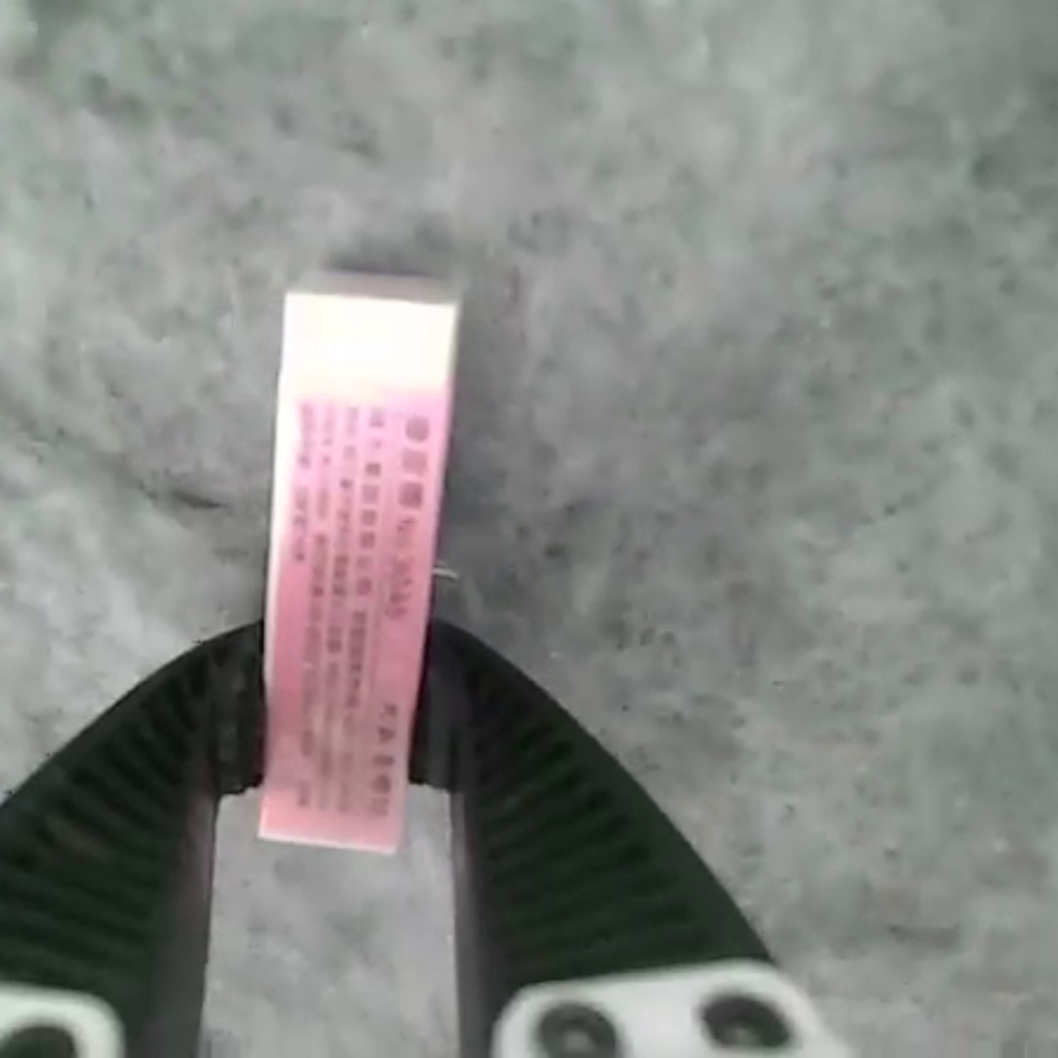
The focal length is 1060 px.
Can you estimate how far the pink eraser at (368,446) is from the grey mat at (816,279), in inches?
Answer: 1.9 inches.
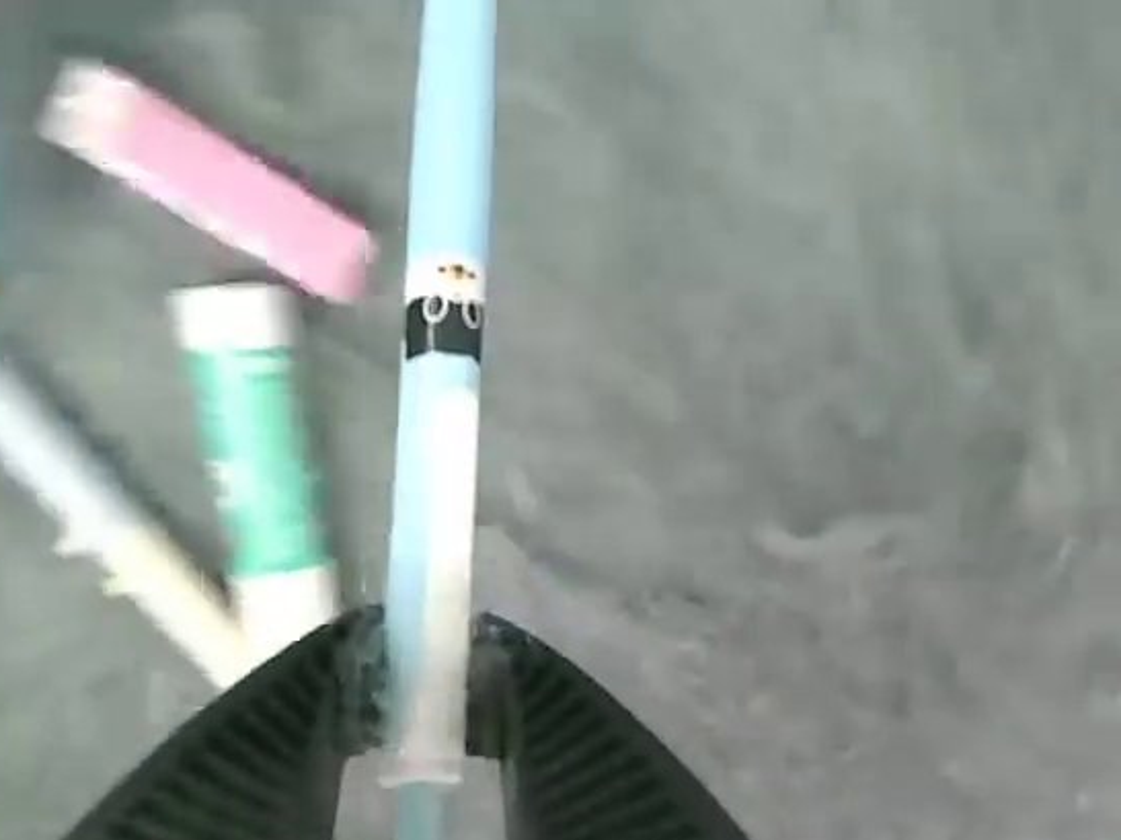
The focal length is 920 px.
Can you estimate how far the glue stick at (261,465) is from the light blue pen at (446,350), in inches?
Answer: 3.1 inches.
